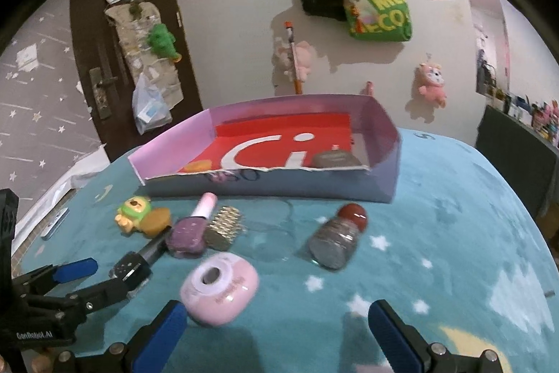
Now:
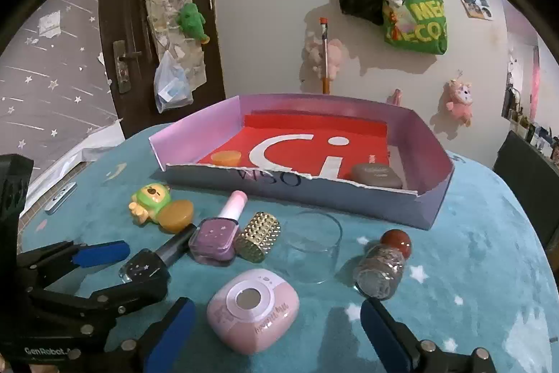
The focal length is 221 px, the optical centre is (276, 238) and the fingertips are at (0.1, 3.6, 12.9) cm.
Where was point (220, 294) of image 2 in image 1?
[188, 277]
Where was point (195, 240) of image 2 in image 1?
[170, 237]
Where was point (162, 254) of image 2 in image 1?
[144, 254]
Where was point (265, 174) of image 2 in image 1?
[227, 173]
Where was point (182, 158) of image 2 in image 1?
[160, 172]
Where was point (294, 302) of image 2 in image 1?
[253, 277]
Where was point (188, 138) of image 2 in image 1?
[165, 154]
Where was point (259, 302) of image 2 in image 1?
[220, 278]
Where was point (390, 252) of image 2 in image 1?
[341, 222]
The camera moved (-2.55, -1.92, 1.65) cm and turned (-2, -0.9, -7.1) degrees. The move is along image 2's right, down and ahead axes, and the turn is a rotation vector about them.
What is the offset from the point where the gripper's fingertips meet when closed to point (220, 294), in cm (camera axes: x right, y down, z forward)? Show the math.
Match in image 1: (188, 277)
Lens distortion: small
Without the rotation = (188, 277) rotated by (2, 0.9, 7.1) degrees = (189, 258)
Parallax in y = 258 - 294 = -36 px
Pixels from centre = 258 - 238 = 20 px
Depth = (focal length × move down - pixels from centre × move ahead) / parallax = (221 × (-1.92) - 20 × 1.65) / (-36) = (-424.32 - 33) / (-36) = -457.32 / (-36) = 12.7 cm
Right of the camera ≈ -3.4 cm
Down from the camera ≈ 3.4 cm
Offset = (right, down, depth) - fingertips = (-3.4, 3.4, 12.7) - (0.1, 3.6, 12.9) = (-3.5, -0.2, -0.2) cm
If I closed now, would that point be between the fingertips? maybe
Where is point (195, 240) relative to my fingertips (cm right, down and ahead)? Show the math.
Match in image 1: (170, 237)
Lens distortion: small
Without the rotation = (170, 237) rotated by (2, 0.9, 7.1) degrees = (175, 217)
Parallax in y = 217 - 240 = -23 px
Pixels from centre = 217 - 238 = -21 px
Depth = (focal length × move down - pixels from centre × move ahead) / parallax = (221 × (-1.92) - (-21) × 1.65) / (-23) = (-424.32 - (-34.65)) / (-23) = -389.67 / (-23) = 16.9 cm
Right of the camera ≈ -6.5 cm
Down from the camera ≈ 0.1 cm
Offset = (right, down, depth) - fingertips = (-6.5, 0.1, 16.9) - (0.1, 3.6, 12.9) = (-6.6, -3.5, 4.0) cm
If I closed now, would that point be between the fingertips? no
